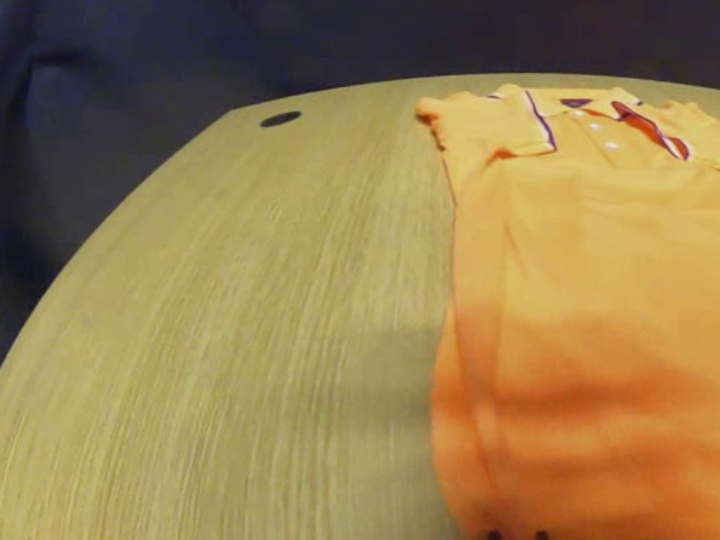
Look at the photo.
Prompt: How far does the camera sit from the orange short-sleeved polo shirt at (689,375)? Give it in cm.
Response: 14.8 cm

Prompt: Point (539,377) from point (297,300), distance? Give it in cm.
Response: 14.2 cm

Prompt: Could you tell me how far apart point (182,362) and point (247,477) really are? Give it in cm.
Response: 9.4 cm

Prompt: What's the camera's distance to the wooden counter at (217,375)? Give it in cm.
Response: 22.6 cm

